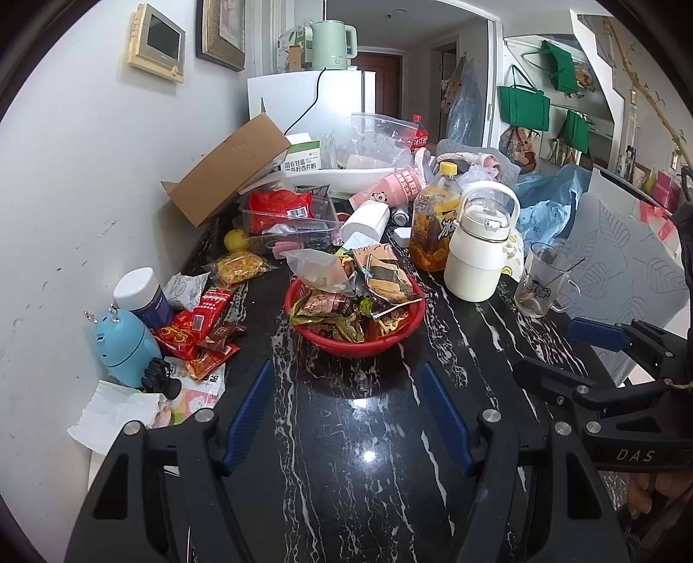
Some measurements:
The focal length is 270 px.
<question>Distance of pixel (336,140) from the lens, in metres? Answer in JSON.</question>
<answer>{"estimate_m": 0.645}</answer>
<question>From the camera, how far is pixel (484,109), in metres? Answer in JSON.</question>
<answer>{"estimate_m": 1.451}</answer>
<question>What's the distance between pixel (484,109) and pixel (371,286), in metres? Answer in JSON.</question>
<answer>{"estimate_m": 2.069}</answer>
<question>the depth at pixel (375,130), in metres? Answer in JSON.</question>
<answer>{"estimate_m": 0.601}</answer>
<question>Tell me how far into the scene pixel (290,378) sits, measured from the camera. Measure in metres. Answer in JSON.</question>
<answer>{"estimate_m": 0.310}</answer>
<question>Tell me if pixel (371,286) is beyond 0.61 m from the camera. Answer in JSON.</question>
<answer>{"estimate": false}</answer>
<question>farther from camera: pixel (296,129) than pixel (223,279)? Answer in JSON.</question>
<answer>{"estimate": true}</answer>
